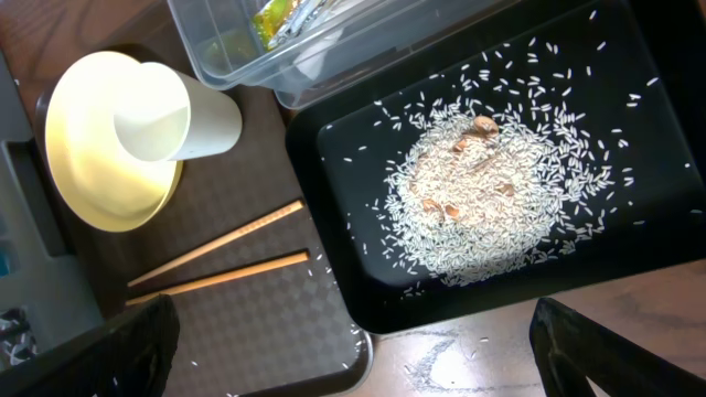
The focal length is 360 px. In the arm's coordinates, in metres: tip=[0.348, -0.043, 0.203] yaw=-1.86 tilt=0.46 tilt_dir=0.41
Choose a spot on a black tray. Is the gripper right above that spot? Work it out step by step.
Black tray: at (651, 50)
Spot straight below the gripper: (428, 220)
Error right in the image ≈ 0.143 m
Error up in the image ≈ 0.122 m
Image right, in the arm's axes = (cos(yaw), sin(yaw)) = (cos(-1.86), sin(-1.86)) = (-0.285, -0.958)
Image up, in the arm's axes = (-sin(yaw), cos(yaw)) = (0.958, -0.285)
Move = error right * image right + error up * image up = 0.143 * (-0.285, -0.958) + 0.122 * (0.958, -0.285) = (0.076, -0.172) m
Target = tip + move = (0.348, -0.043) + (0.076, -0.172) = (0.424, -0.215) m
Length of the move = sqrt(0.076^2 + (-0.172)^2) = 0.188 m
Lined up (within 0.02 m)? 0.188 >= 0.02, so no
